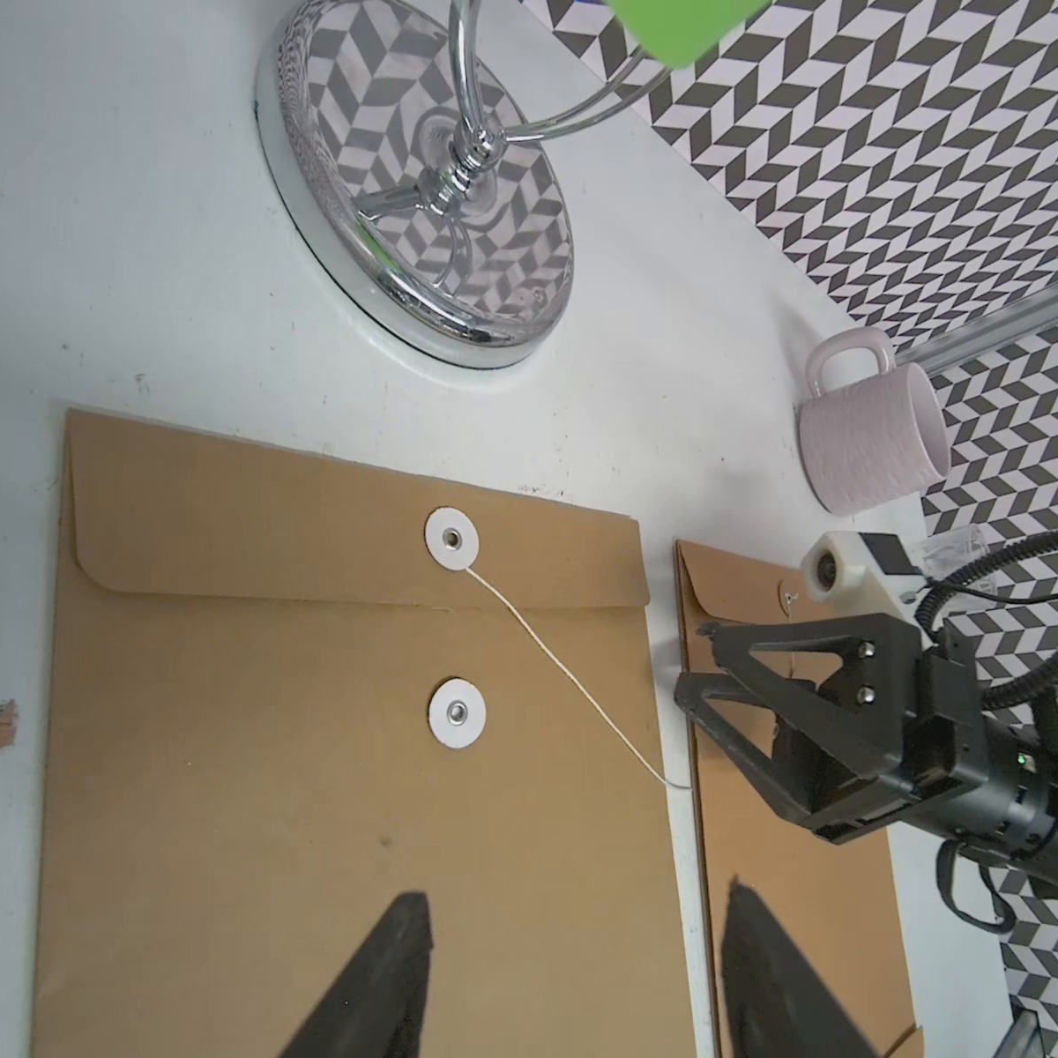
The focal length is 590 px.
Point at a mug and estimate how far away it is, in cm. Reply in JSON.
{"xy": [875, 438], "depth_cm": 45.2}
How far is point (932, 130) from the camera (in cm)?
46.6
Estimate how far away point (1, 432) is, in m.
0.158
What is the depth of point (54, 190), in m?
0.178
